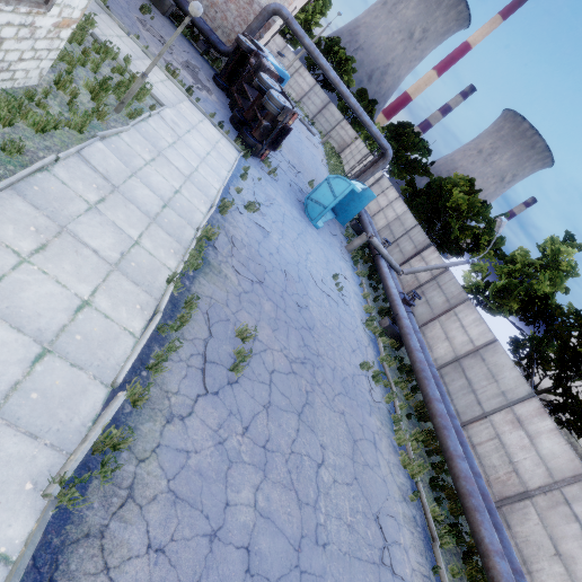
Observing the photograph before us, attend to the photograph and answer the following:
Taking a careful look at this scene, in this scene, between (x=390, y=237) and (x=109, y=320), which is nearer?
(x=109, y=320)

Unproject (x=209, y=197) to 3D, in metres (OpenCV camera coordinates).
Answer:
(-2.51, -2.87, 10.74)

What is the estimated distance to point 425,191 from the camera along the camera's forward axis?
32.3m

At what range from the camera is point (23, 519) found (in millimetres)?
3612

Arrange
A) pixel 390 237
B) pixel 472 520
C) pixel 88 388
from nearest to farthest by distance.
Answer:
pixel 88 388 → pixel 472 520 → pixel 390 237

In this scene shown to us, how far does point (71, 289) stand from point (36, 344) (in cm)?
108

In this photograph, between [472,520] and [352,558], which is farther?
[472,520]

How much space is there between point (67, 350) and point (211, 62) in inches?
865

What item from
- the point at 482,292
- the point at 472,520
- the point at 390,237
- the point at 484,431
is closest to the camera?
the point at 472,520

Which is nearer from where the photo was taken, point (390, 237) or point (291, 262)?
point (291, 262)

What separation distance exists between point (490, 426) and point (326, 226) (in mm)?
12055

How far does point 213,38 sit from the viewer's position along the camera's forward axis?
20.6 meters

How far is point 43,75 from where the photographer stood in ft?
23.5

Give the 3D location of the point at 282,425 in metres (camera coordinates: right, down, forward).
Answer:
(-0.19, 2.71, 7.58)

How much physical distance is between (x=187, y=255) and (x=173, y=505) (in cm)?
480

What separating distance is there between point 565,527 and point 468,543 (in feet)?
9.14

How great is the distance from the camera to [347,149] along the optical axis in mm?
49268

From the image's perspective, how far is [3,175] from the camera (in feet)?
17.9

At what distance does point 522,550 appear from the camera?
1152cm

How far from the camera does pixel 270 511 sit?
613 cm

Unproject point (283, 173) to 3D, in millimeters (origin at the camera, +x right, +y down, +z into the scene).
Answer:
(-430, -6669, 19803)

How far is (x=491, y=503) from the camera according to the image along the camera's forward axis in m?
11.0

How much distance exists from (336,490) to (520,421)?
367 inches
